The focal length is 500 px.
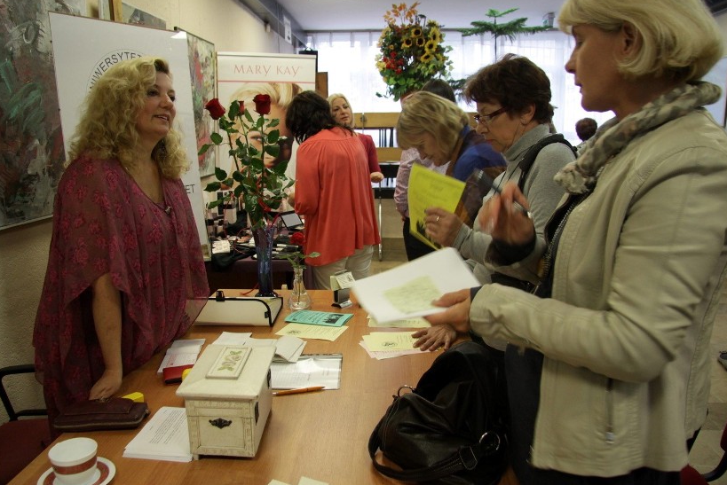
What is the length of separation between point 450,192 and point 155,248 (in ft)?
3.20

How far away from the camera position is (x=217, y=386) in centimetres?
109

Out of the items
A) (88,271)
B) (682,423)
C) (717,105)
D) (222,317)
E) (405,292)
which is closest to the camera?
(682,423)

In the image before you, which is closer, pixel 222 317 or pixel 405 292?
pixel 405 292

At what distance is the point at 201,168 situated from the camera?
3.96 metres

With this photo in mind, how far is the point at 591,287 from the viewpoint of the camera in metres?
0.79

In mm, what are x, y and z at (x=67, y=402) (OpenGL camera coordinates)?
(-933, -503, -1580)

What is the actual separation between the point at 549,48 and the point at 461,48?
149 centimetres

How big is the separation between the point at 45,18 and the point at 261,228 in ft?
4.09

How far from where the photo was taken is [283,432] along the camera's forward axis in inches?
48.7

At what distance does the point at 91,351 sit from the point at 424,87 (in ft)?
8.49

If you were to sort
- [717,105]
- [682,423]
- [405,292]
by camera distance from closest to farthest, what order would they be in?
[682,423], [405,292], [717,105]

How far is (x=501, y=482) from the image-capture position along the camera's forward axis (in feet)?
3.50

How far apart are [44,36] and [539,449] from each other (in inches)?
92.9

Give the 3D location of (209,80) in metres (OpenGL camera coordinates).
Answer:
(-1.26, 1.33, -4.11)

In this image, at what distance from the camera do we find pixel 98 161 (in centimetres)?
152

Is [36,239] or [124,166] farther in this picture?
[36,239]

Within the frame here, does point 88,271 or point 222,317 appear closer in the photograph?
point 88,271

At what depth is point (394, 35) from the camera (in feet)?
13.1

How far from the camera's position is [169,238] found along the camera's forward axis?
172 centimetres

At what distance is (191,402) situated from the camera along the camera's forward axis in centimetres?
109

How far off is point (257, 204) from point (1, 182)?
0.92 meters

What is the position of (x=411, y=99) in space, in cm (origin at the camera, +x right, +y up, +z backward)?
(21, 62, -221)
